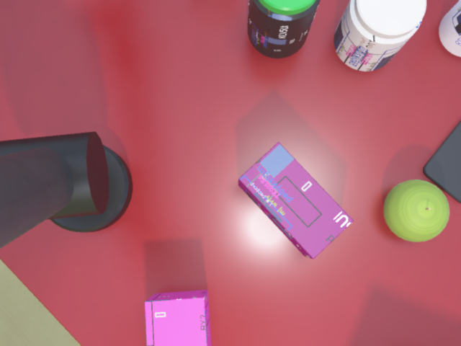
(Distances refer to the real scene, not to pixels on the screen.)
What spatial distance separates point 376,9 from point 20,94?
46.3cm

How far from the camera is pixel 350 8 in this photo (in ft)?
1.912

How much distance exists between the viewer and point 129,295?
0.648 m

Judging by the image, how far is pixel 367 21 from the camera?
56.0 cm

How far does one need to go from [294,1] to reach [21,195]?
1.112 ft

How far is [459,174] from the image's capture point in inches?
25.74

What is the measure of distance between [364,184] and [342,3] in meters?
0.247

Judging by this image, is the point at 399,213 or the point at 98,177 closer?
the point at 98,177

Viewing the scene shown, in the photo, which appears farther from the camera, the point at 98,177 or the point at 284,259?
the point at 284,259

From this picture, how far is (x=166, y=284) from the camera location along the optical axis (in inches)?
25.57

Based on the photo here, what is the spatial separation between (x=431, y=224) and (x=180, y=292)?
0.312 metres

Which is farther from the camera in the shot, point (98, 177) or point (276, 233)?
point (276, 233)

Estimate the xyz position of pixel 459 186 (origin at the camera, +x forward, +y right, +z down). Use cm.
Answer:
(65.2, 29.2, 1.7)

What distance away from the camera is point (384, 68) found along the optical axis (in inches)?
26.78

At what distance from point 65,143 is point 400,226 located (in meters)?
0.387

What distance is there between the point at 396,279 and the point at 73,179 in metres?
0.415

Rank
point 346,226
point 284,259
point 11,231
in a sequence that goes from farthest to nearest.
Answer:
point 284,259 > point 346,226 > point 11,231

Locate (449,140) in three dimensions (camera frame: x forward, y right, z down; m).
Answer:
(0.659, 0.282, -0.042)

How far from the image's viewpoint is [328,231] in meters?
0.578

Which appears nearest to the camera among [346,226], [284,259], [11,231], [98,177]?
[11,231]

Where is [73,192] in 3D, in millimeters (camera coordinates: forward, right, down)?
(494, -152, 19)

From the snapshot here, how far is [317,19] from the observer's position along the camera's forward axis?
2.261 ft

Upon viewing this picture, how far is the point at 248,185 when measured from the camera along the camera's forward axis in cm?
58.5
